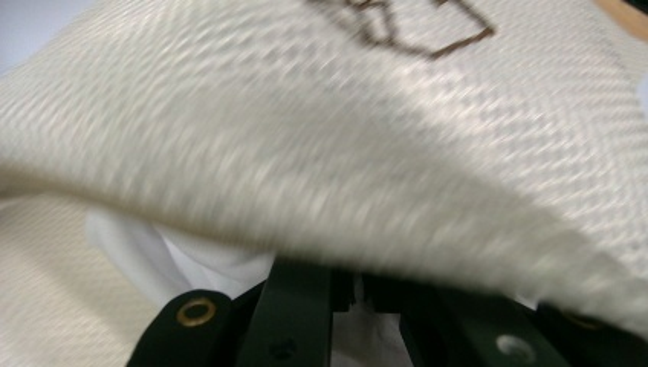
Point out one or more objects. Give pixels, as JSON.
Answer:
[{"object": "white cloth", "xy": [199, 259]}]

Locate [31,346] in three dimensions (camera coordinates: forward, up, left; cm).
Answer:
(13.1, -6.5, 11.6)

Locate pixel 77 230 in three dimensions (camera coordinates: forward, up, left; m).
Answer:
(0.141, -0.020, 0.106)

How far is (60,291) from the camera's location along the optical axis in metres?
0.14

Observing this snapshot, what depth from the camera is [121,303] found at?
0.13m

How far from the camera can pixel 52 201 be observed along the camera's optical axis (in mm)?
148

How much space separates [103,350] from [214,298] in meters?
0.11

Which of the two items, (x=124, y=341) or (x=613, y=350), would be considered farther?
(x=124, y=341)

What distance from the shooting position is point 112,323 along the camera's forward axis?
0.444 feet

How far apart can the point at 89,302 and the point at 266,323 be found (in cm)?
12.6

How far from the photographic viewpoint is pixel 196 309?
6.0 cm

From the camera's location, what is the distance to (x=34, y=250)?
142mm

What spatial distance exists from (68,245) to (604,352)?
177 millimetres

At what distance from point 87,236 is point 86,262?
11 mm

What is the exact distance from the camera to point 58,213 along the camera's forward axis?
0.15m

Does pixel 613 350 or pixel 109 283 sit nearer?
pixel 613 350

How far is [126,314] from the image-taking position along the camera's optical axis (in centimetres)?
12.9
